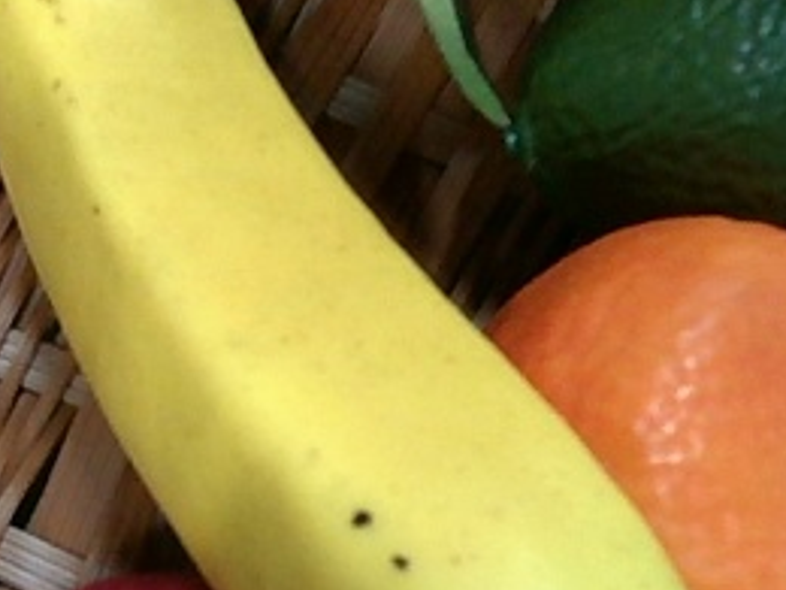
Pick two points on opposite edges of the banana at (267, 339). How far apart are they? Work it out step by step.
Physical size ≈ 4.0 cm
Edge pixels: (117, 435), (403, 253)
Apparent size = √((403 - 117)² + (435 - 253)²) = 339 px
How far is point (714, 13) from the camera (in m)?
0.145
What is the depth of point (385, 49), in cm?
19.5
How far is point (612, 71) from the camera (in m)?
0.150
